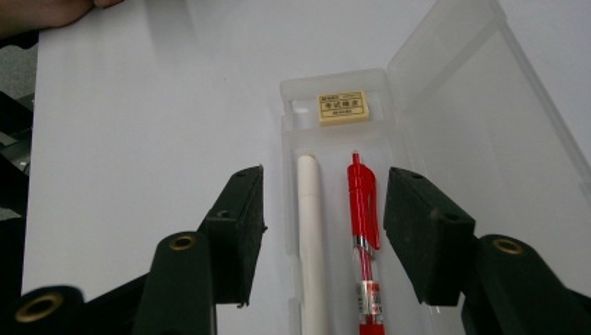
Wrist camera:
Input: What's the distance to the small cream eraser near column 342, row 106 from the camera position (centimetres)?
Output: About 19.9 cm.
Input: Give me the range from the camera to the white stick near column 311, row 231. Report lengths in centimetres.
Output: About 16.4 cm.
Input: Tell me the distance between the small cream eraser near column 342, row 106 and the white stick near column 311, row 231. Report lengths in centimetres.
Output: About 8.5 cm.
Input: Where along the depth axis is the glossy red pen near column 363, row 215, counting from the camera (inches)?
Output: About 6.5 in.
